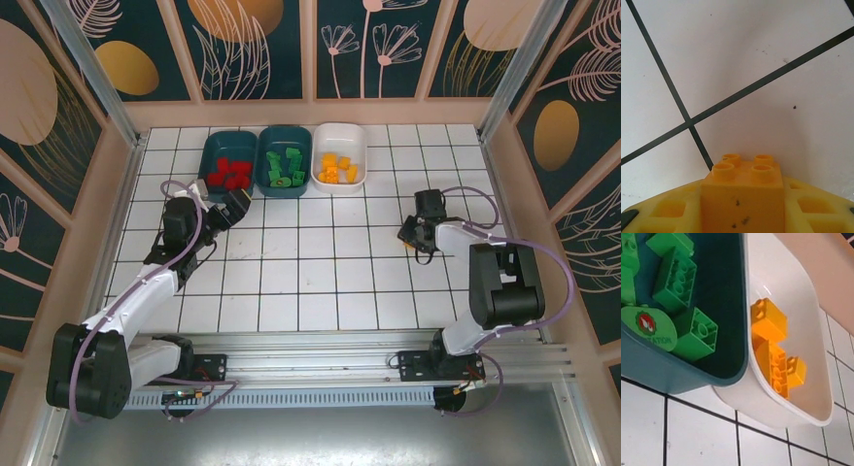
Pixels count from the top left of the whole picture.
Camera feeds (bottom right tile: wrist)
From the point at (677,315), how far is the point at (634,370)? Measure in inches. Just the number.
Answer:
4.1
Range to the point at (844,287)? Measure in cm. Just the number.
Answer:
71.9
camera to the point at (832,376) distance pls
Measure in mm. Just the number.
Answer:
681
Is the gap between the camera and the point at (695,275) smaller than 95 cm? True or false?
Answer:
true
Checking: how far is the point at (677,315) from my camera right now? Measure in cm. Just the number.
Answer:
38.4
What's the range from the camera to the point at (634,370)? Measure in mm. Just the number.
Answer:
296
